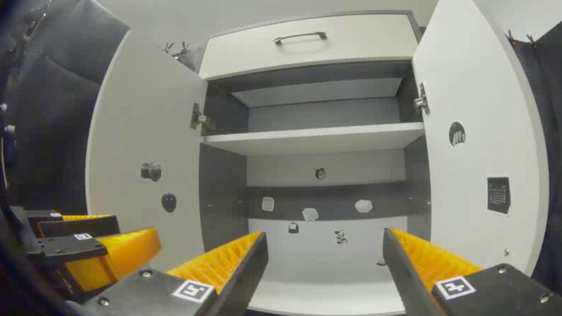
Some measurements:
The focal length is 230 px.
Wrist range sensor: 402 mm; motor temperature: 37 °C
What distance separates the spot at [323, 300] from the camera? ~467 mm
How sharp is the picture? Somewhat soft and low resolution
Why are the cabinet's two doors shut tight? They aren't shut; both of the cabinet's doors are standing open.
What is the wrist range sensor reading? 402 mm
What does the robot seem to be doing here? Possibly opening or reaching into a cabinet
